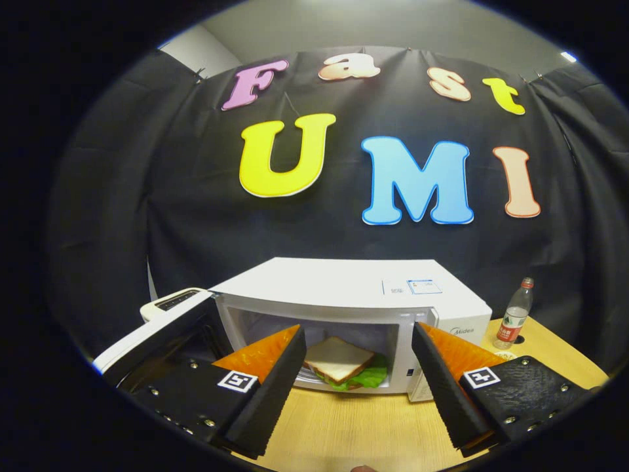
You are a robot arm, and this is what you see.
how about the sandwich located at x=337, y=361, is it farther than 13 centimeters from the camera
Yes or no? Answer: Yes.
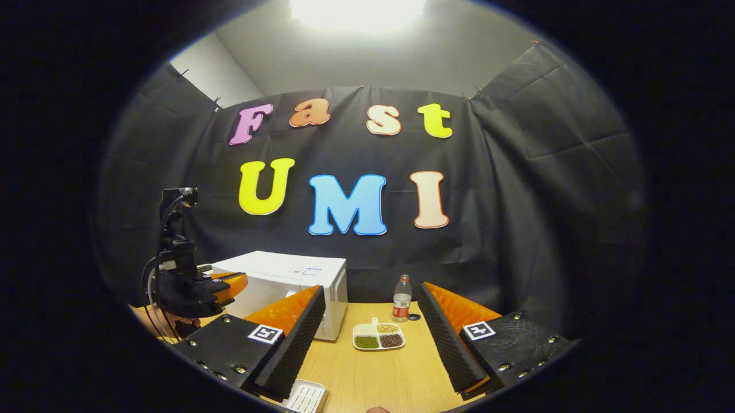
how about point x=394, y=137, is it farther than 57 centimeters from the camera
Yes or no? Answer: Yes.
